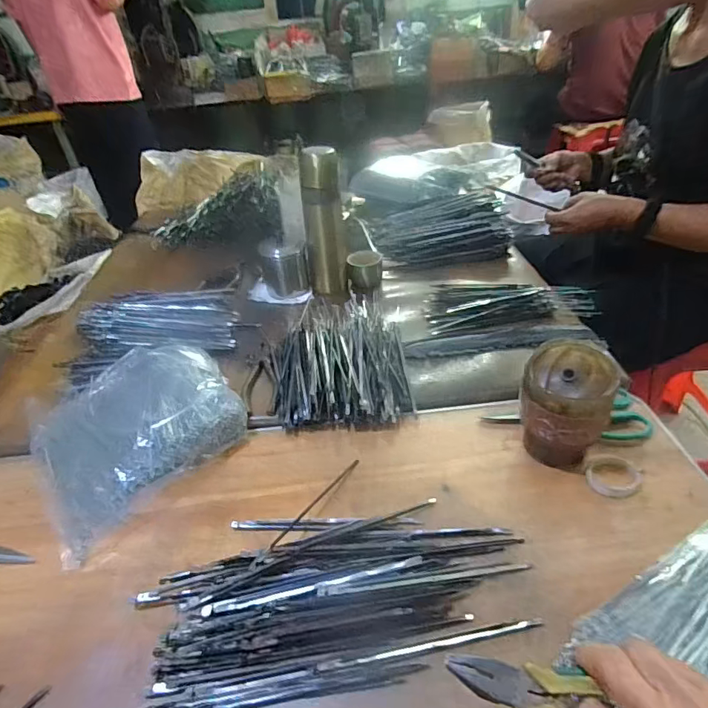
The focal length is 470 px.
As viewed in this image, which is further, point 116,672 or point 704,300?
point 704,300

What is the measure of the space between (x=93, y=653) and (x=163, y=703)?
0.08 m

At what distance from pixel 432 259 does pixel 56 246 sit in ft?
4.72

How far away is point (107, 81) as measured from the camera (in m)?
1.96

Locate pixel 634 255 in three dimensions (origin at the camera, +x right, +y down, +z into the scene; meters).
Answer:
(0.490, -0.172, 0.815)

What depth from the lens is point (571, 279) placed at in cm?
101.7

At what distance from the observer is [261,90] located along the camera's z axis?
96.74 inches

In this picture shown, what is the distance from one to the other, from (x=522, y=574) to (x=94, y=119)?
239.2 centimetres

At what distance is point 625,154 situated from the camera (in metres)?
0.91

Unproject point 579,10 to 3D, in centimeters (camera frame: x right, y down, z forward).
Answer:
(32.3, -49.0, 66.6)

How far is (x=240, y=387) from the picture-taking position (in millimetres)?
635

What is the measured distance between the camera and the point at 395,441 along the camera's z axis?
21.87 inches

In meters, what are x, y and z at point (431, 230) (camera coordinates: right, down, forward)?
(0.152, -0.242, 0.913)

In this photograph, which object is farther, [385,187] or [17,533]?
[385,187]

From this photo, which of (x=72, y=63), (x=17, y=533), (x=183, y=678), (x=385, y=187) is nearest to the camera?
(x=183, y=678)

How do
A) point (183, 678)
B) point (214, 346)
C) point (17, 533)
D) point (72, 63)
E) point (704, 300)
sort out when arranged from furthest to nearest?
1. point (72, 63)
2. point (704, 300)
3. point (214, 346)
4. point (17, 533)
5. point (183, 678)

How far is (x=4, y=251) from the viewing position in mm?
1636

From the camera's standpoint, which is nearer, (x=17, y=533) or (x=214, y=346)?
(x=17, y=533)

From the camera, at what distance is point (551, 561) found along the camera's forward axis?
42.4 centimetres

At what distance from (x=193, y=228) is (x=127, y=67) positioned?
4.934 feet

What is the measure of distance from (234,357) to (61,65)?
1.99 meters

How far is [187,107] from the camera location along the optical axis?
97.83 inches

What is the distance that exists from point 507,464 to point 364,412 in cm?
16.9
